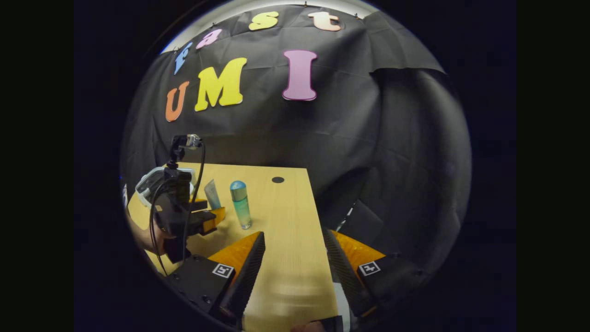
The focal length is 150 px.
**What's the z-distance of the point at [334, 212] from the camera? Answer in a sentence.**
Seen from the camera, the point at [334, 212] lies at a depth of 40.3 inches.

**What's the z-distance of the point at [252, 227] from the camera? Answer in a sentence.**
Seen from the camera, the point at [252, 227] lies at a depth of 17.1 inches.

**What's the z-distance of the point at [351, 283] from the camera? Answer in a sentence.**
Seen from the camera, the point at [351, 283] lies at a depth of 2.7 inches.

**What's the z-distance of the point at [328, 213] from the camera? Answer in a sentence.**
Seen from the camera, the point at [328, 213] lies at a depth of 40.4 inches.

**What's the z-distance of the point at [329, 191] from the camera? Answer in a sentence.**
Seen from the camera, the point at [329, 191] lies at a depth of 36.8 inches.

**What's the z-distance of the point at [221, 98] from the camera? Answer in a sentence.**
Seen from the camera, the point at [221, 98] lies at a depth of 25.7 inches.

